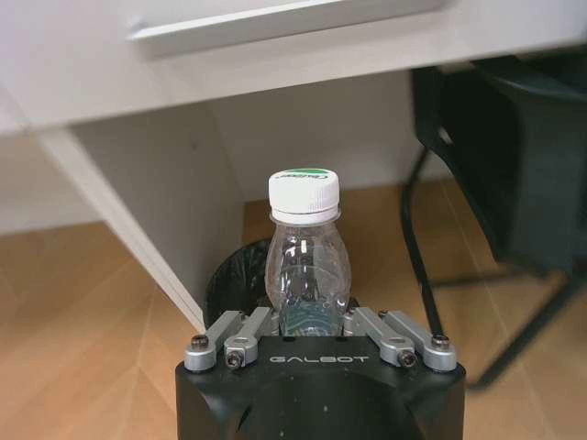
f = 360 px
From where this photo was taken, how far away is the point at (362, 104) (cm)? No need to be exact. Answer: 87 centimetres.
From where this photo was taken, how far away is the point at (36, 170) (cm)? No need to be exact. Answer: 101 centimetres.
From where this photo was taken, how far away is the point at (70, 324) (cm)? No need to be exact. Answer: 92 centimetres.
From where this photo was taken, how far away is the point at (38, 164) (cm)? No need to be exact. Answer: 100 centimetres.
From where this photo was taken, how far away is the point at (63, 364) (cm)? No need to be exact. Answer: 85 centimetres.
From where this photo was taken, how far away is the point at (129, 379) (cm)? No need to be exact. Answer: 80 centimetres.
